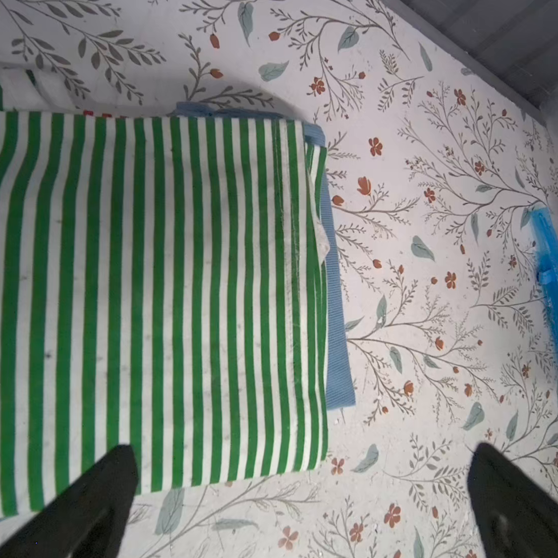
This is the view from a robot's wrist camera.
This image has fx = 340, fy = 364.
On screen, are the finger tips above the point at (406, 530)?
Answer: yes
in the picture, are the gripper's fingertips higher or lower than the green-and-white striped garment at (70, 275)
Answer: lower
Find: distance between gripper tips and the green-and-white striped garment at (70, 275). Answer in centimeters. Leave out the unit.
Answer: 13
